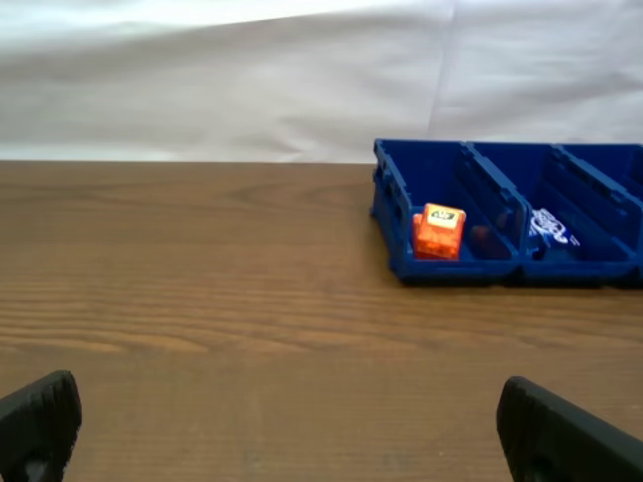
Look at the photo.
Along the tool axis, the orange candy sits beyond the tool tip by 29.2 cm.
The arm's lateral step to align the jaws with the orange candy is 12.5 cm to the right.
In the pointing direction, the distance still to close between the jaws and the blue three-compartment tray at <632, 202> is 28.2 cm.
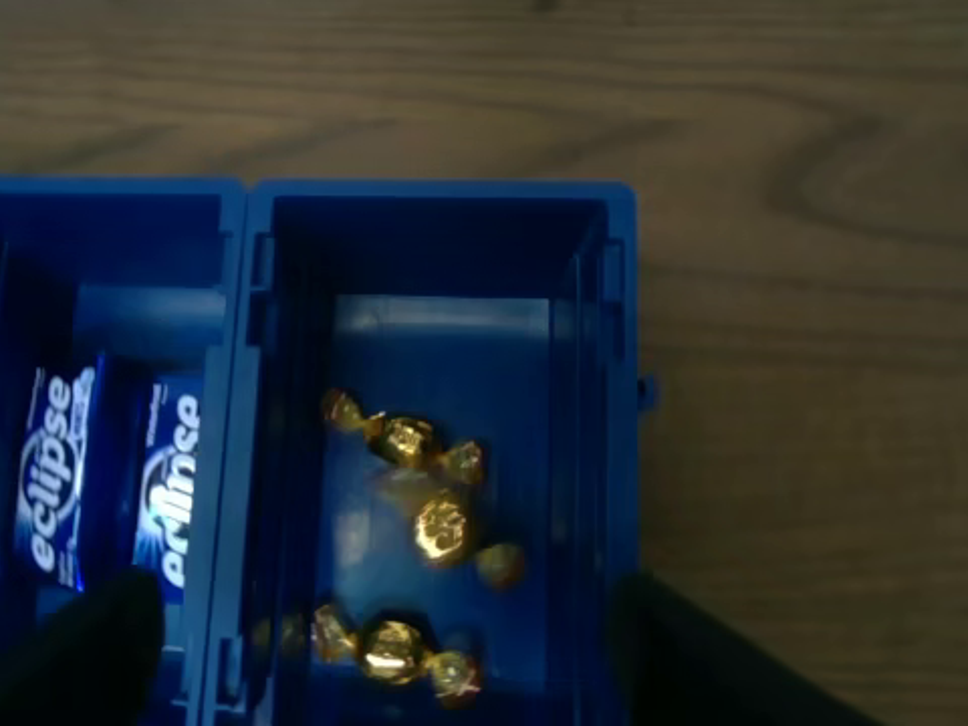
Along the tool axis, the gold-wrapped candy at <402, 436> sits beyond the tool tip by 11.2 cm.
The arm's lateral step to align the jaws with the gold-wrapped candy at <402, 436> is 0.1 cm to the right.
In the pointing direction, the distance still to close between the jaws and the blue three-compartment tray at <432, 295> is 15.3 cm.
